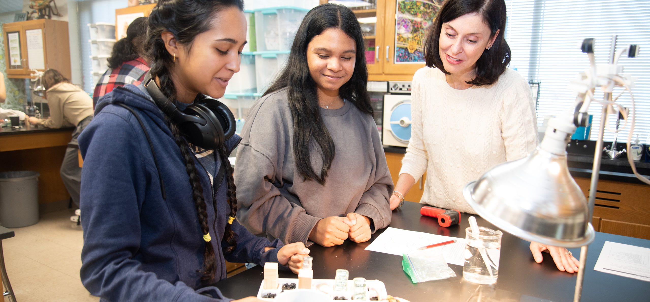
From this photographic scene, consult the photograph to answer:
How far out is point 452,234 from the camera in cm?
124

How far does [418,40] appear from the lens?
2.89 metres

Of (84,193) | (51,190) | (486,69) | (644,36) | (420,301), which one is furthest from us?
(51,190)

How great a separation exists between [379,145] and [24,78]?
18.0ft

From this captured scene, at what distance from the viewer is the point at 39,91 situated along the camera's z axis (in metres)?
4.31

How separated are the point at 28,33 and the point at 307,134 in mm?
5459

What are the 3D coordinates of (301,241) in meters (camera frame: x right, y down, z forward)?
(-0.07, 0.26, 1.14)

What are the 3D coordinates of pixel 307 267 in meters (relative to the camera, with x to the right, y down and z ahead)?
(-0.04, 0.25, 0.86)

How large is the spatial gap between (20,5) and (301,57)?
18.5 ft

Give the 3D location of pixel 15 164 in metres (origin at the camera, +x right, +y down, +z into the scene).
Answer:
(-3.10, 0.13, 3.94)

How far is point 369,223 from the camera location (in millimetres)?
1257

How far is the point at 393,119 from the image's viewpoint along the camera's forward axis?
112 inches

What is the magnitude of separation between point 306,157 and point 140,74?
74.1 inches

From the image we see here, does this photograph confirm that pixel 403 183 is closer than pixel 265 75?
Yes

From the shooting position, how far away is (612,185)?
7.23 feet

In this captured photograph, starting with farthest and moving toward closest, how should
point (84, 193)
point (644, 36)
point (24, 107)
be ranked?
point (24, 107) > point (644, 36) > point (84, 193)

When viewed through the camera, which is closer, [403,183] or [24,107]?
[403,183]

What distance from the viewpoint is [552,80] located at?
2.87m

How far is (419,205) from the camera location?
1.55 m

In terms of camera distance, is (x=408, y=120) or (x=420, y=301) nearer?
(x=420, y=301)

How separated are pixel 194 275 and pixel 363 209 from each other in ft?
1.93

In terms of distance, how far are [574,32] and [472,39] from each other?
1921 mm

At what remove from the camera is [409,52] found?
294cm
